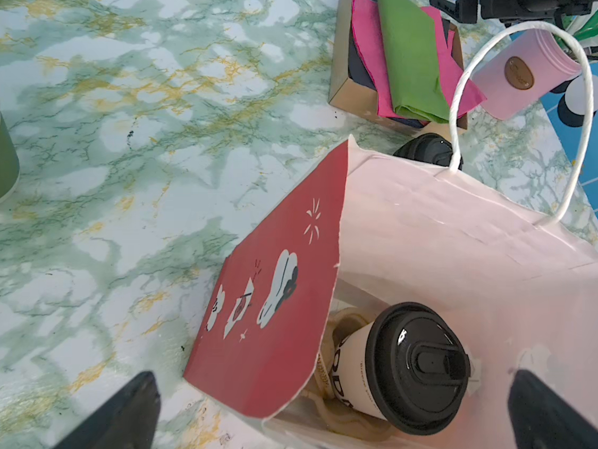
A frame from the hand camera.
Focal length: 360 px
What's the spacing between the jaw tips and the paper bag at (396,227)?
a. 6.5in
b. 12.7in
a.
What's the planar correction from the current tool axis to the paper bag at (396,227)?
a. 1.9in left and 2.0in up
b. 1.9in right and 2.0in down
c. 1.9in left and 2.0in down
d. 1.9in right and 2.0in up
b.
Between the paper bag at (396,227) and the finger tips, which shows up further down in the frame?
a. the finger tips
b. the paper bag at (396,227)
a.
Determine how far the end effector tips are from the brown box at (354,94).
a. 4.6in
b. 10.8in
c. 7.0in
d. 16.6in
d.
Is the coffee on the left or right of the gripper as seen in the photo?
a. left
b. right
b.
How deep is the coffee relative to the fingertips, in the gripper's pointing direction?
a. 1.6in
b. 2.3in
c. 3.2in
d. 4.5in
d.
